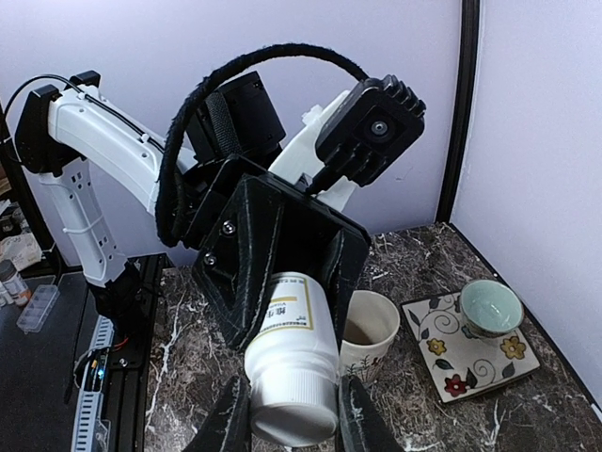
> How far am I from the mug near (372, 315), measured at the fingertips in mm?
348 mm.
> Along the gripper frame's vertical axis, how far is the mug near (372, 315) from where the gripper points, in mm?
201 mm down.
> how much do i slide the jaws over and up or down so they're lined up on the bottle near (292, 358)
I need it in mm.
0 mm left, 12 mm up.
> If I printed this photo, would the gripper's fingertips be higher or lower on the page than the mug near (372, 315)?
Lower.
